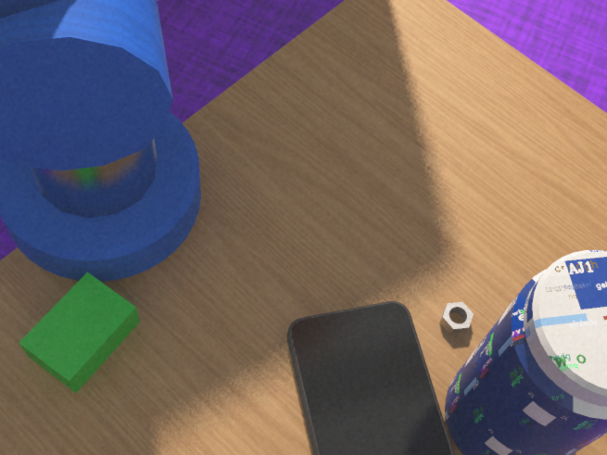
d_depth(point 85,438, the jar at 568,361): 0.112 m.
point 419,153 observed depth: 0.514 m.
the block at 81,332 vs point 176,29 closest: The block at 81,332.
